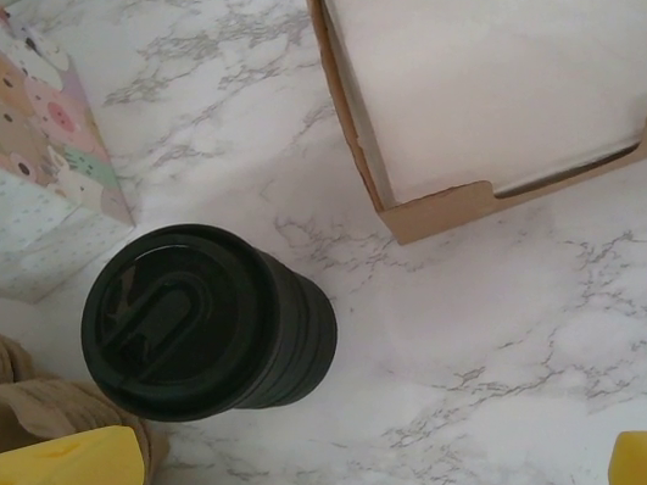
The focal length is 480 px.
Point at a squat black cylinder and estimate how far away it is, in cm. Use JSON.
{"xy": [196, 319], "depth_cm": 20.0}
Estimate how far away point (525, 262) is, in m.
0.284
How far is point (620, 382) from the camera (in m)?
0.256
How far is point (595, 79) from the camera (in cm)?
26.5
